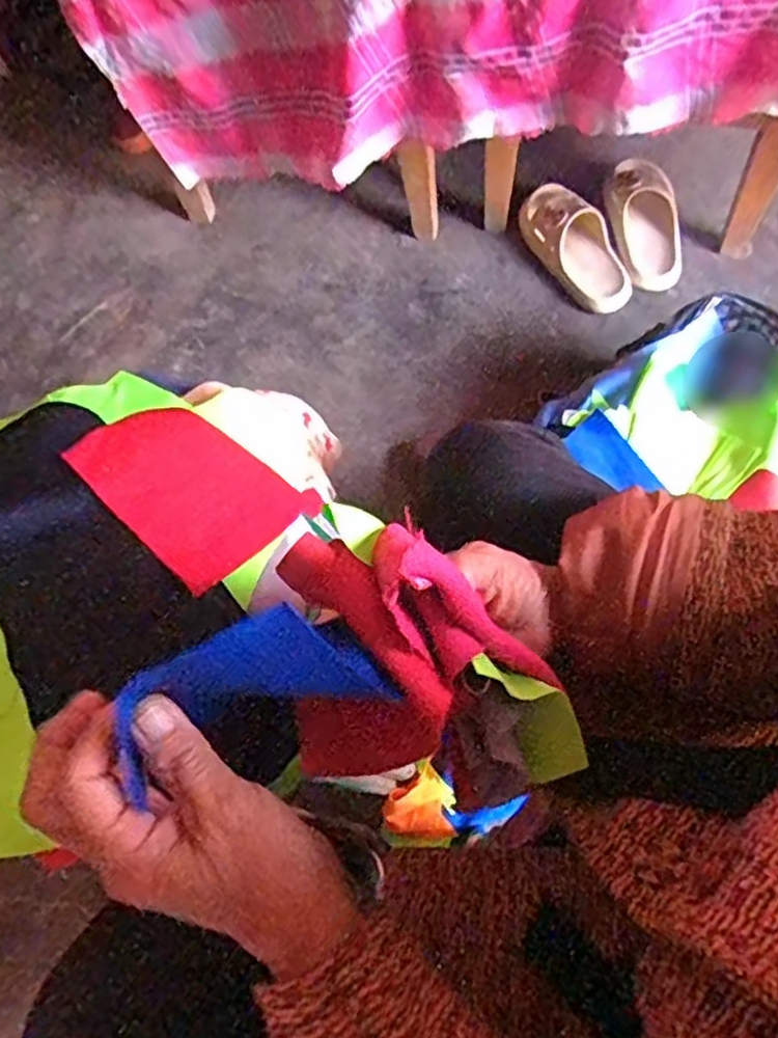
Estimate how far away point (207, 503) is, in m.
0.457
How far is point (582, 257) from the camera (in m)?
0.998
